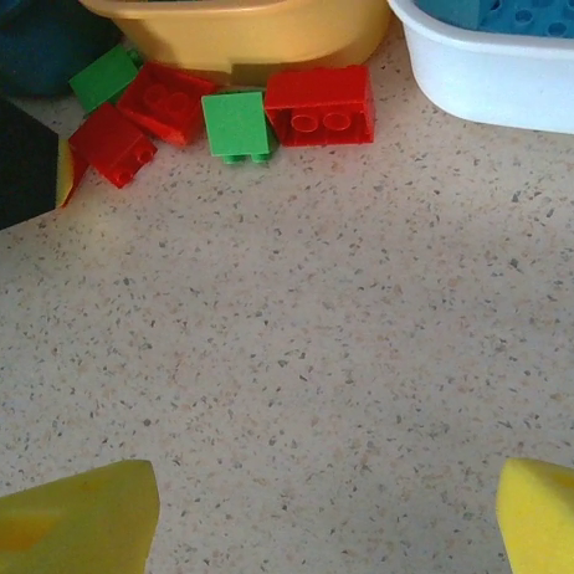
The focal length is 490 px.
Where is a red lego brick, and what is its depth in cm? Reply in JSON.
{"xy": [321, 106], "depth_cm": 22.0}
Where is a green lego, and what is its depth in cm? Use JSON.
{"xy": [237, 129], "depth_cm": 23.8}
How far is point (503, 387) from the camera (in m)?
0.20
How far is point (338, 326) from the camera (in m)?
0.22
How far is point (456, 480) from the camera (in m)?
0.19
